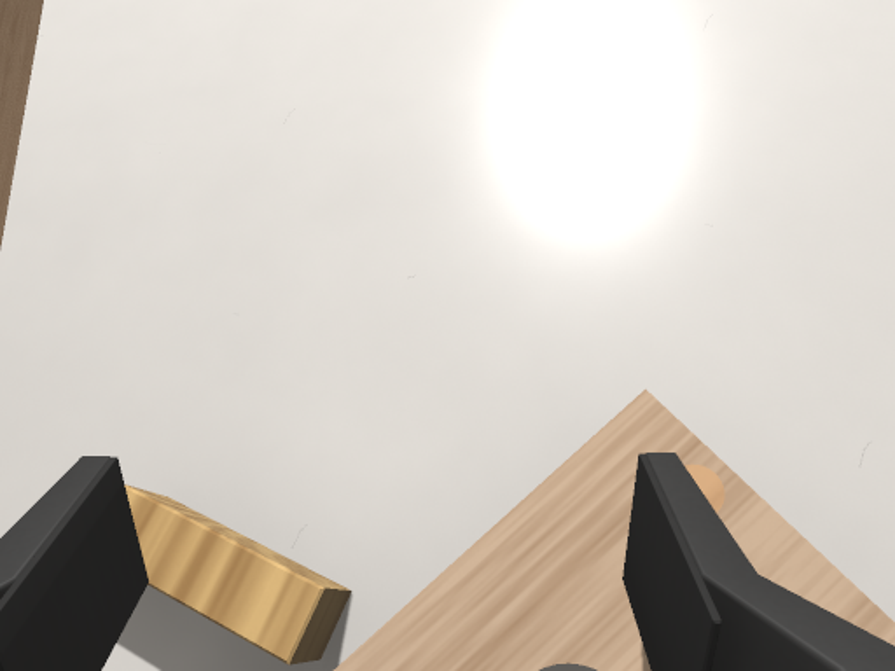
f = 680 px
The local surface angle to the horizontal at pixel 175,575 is 0 degrees.
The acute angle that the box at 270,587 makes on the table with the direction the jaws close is 25 degrees.
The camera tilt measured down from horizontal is 65 degrees.
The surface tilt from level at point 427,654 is 0 degrees.
